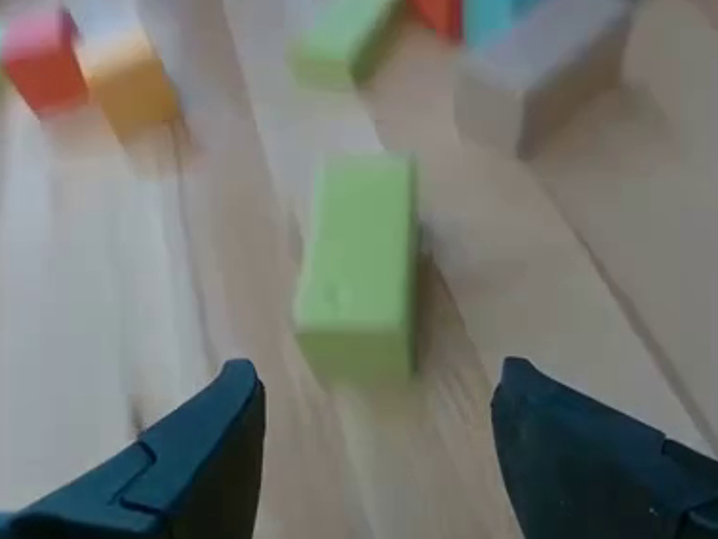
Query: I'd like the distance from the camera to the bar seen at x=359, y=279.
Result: About 6.5 inches from the camera.
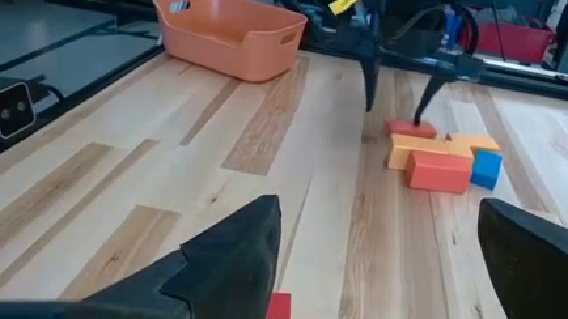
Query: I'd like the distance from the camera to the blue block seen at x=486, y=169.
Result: About 17.4 inches from the camera.
